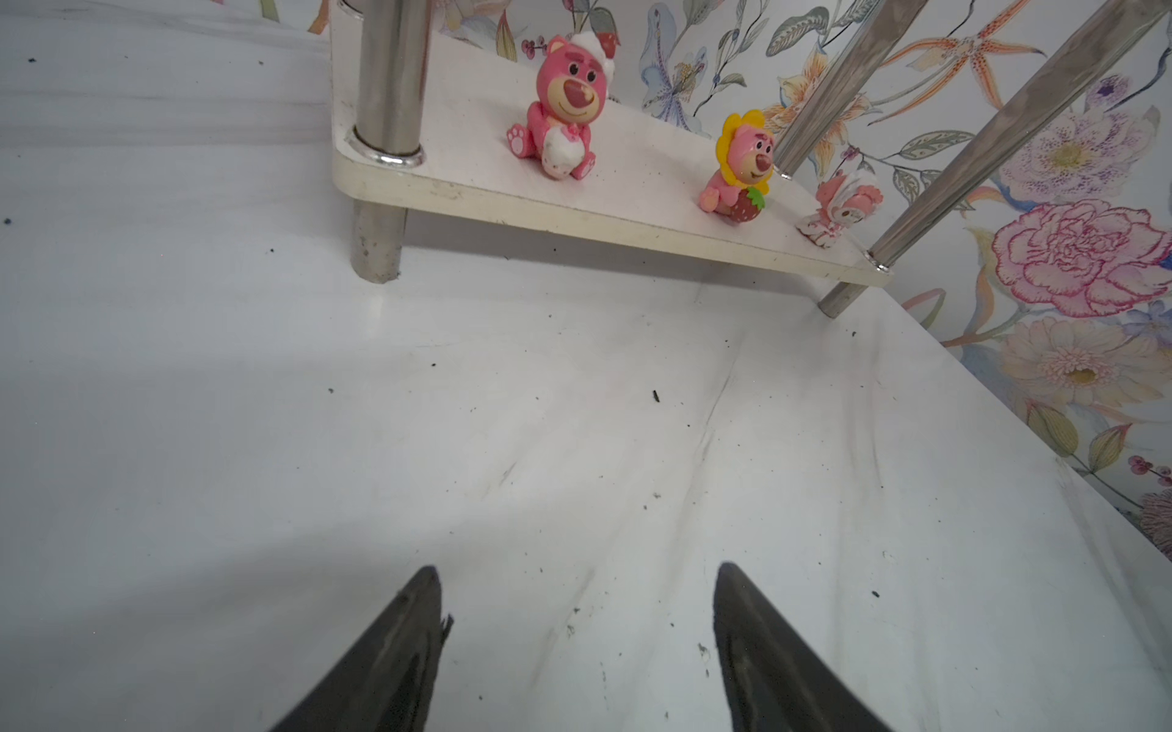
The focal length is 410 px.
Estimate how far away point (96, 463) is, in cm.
12.6
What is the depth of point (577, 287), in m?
0.29
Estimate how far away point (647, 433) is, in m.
0.23
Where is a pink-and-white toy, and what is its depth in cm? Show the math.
Location: (848, 196)
Endpoints: (822, 184), (852, 224)
Size in pixels = √((852 − 822)² + (224 − 184)²) = 50 px
Physical size ≈ 4.2 cm
Depth = focal length × physical size / size in pixels = 410 × 4.2 / 50 = 34.4 cm
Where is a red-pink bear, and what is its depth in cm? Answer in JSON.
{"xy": [575, 74], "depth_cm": 20.4}
